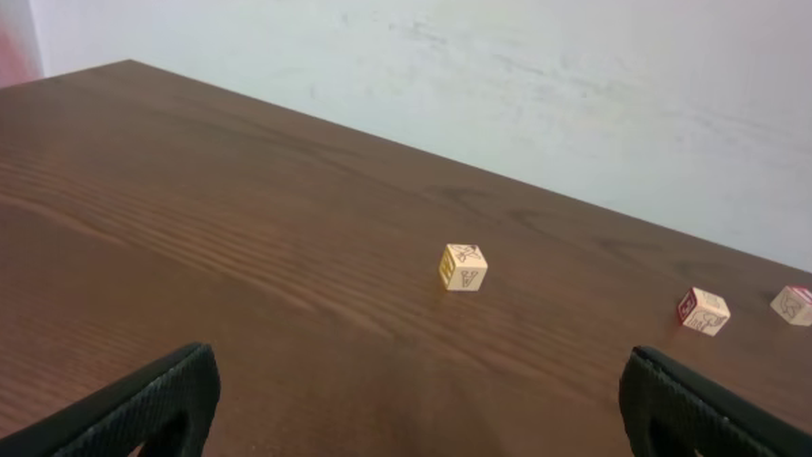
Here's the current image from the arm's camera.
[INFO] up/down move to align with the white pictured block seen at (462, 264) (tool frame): 13.3 centimeters down
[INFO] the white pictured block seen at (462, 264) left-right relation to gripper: right
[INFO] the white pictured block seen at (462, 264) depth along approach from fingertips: 24.8 centimeters
